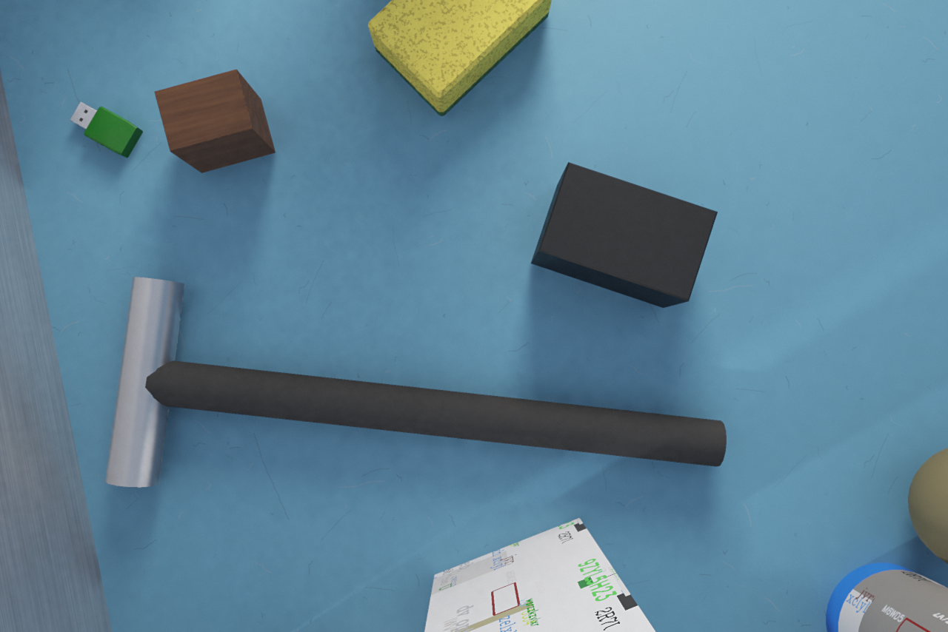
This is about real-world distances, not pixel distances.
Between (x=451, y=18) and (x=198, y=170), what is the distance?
0.163 meters

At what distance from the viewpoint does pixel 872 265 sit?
0.448 m

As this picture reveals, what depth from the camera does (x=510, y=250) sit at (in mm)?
448

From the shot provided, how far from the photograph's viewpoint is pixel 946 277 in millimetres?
447

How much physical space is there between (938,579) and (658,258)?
24.5cm

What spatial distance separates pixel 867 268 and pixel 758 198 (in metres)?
0.073

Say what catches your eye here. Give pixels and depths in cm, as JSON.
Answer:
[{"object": "box", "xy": [623, 237], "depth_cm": 39.4}, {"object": "plug", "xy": [107, 129], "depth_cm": 44.2}]

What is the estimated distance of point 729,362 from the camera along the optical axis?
44.5 centimetres

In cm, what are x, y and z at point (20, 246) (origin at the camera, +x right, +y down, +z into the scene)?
(-24.7, -3.8, 43.2)

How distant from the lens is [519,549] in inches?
16.60

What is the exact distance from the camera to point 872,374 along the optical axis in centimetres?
44.4

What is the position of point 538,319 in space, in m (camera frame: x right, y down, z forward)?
(0.036, 0.002, 0.446)

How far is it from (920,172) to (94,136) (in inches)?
18.34

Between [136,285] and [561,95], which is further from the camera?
[561,95]

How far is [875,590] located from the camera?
0.408 meters

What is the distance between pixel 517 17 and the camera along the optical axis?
41.9cm

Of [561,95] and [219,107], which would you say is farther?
[561,95]

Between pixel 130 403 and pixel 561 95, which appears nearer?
pixel 130 403
